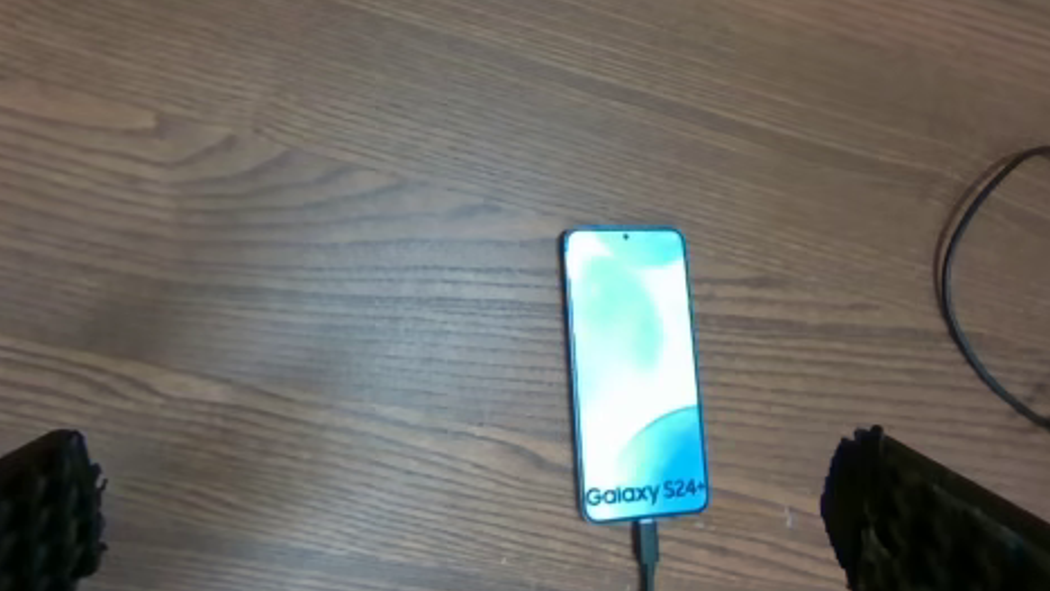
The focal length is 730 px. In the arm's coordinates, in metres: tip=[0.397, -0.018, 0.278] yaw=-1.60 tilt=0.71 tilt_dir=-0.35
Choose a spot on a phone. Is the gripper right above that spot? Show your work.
Phone: at (623, 261)
Where the gripper would land: (295, 398)
Gap right in the image ≈ 0.178 m
Gap up in the image ≈ 0.075 m
Image right, in the arm's axes = (cos(yaw), sin(yaw)) = (cos(-1.60), sin(-1.60)) = (-0.029, -1.000)
Image up, in the arm's axes = (-sin(yaw), cos(yaw)) = (1.000, -0.029)
Move = gap right · image right + gap up · image up = 0.178 · (-0.029, -1.000) + 0.075 · (1.000, -0.029) = (0.070, -0.180) m
Target = tip + move = (0.397, -0.018) + (0.070, -0.180) = (0.467, -0.198) m
Distance to move = √(0.070² + (-0.180)²) = 0.193 m
Lined up (within 0.02 m)? 0.193 ≥ 0.02, so no
